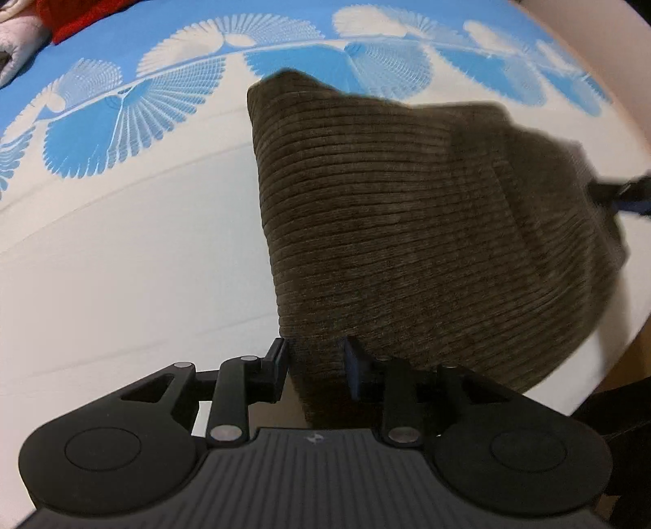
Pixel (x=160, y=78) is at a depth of 293mm.
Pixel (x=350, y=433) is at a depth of 61mm.
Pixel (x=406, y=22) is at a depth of 386mm.
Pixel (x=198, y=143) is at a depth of 259mm.
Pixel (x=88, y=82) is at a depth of 292mm.
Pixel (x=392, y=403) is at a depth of 74mm.
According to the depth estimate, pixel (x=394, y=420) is 65mm from the camera.
